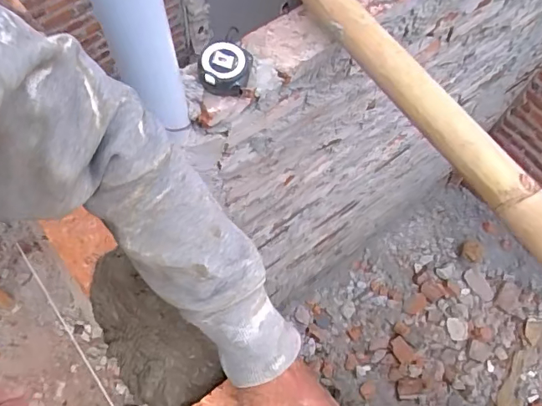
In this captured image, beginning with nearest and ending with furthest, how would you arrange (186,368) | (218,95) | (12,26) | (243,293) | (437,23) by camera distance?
(12,26) → (243,293) → (186,368) → (218,95) → (437,23)

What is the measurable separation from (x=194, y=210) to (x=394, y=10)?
2.222 ft

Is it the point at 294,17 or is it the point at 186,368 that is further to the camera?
the point at 294,17

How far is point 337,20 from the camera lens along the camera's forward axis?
2.378ft

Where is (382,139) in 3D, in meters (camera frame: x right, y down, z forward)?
(0.349, -0.200, 1.495)

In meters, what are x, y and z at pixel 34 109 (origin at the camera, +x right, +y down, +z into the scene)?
(-0.135, -0.054, 0.272)

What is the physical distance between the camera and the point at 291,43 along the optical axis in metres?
0.811

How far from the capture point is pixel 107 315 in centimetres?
51.1

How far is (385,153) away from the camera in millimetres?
1669

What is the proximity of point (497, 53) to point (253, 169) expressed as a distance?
1107 millimetres

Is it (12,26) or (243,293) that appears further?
(243,293)

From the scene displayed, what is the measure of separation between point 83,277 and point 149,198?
25.3cm

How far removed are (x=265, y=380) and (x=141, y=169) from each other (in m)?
0.181

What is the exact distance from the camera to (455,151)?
0.628 m

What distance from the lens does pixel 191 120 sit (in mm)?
768

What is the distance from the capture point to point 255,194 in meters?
1.125

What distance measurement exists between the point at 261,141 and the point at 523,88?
7.044 feet

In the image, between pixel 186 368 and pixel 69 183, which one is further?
pixel 186 368

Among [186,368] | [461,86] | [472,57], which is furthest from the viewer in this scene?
[461,86]

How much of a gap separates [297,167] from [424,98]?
550 mm

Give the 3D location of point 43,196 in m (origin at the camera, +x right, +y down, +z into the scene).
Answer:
(-0.138, -0.004, 0.290)

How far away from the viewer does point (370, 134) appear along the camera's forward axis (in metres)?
1.378

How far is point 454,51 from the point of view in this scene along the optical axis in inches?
50.91
